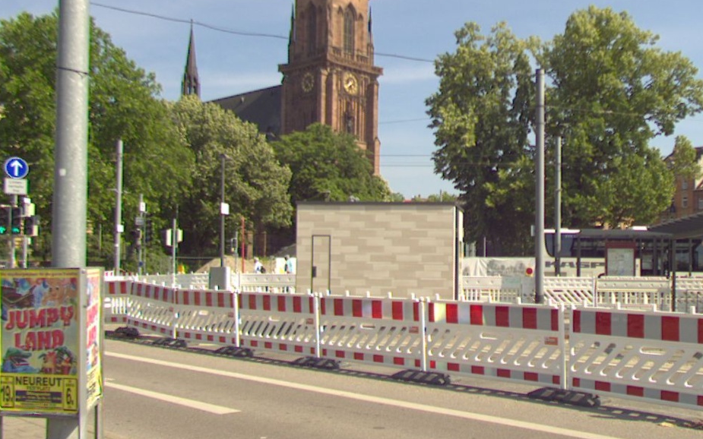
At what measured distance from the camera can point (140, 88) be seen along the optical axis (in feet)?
212

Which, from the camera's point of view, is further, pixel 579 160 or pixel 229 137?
pixel 229 137

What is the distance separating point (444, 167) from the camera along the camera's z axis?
57540 millimetres

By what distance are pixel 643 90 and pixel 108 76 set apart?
41.2m

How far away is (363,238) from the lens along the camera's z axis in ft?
57.4

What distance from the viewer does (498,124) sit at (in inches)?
2222

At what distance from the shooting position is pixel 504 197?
2120 inches

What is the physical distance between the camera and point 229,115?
234ft

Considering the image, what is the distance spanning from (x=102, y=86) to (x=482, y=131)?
28950 mm

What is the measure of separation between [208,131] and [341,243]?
53554 mm

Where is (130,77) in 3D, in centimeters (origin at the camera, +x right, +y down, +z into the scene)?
(-1738, -1092, 6306)

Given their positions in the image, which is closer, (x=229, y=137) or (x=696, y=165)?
(x=696, y=165)

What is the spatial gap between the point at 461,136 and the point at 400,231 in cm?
3823

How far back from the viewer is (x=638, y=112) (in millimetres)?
53177

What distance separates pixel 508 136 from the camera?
54.8 m

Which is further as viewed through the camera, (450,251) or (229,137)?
(229,137)

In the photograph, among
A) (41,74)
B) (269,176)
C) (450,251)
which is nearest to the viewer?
(450,251)

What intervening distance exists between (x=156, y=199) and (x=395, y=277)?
47231 millimetres

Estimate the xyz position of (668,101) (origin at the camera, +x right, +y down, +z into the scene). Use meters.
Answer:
(23.48, -8.54, 54.10)

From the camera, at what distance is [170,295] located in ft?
49.3

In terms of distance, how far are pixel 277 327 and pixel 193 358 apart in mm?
7948

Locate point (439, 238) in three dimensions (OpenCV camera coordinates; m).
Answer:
(2.03, 0.42, 17.10)

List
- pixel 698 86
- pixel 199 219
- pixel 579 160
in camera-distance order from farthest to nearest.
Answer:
pixel 199 219 → pixel 579 160 → pixel 698 86
